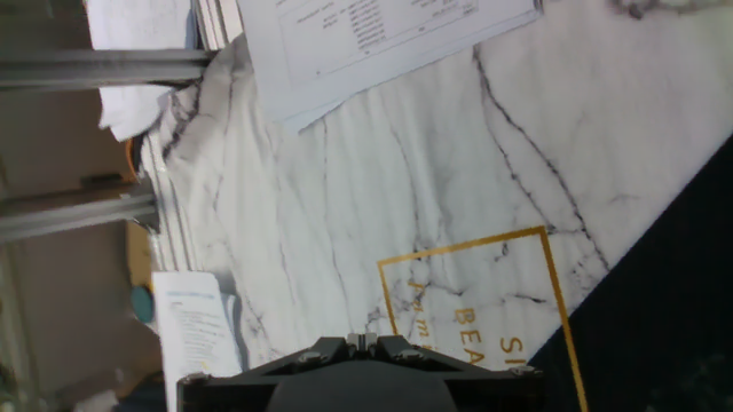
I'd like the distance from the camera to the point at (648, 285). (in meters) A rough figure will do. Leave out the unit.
0.34

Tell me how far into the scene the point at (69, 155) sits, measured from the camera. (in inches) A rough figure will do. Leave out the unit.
71

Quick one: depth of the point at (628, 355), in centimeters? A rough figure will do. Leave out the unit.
36

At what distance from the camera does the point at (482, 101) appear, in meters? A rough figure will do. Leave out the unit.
0.40

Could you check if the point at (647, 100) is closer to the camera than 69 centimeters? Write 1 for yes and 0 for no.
1

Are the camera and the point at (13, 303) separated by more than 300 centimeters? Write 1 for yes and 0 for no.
0

